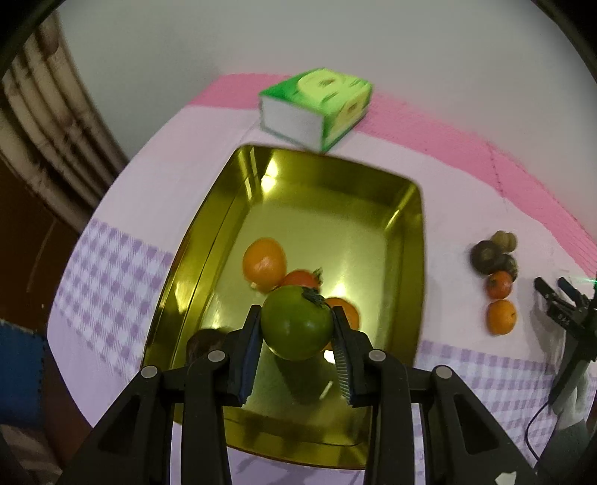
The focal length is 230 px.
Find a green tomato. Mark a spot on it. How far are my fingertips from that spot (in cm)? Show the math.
Where the fingertips would meet: at (297, 313), depth ≈ 13.1 cm
Green tomato: at (297, 325), depth ≈ 9.7 cm
Forward = object depth - fingertip depth = 9.7 - 13.1 = -3.4 cm
Right of the fingertips ≈ 0.0 cm
Down from the fingertips ≈ -0.3 cm
Total distance = sqrt(forward^2 + right^2 + down^2) = sqrt((-3.4)^2 + 0.0^2 + (-0.3)^2) = 3.4 cm
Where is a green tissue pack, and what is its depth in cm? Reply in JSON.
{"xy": [316, 106], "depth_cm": 20.9}
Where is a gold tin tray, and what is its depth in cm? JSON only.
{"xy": [345, 218], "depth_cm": 22.3}
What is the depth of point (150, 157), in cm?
26.5
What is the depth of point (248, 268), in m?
0.172
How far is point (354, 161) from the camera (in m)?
0.191
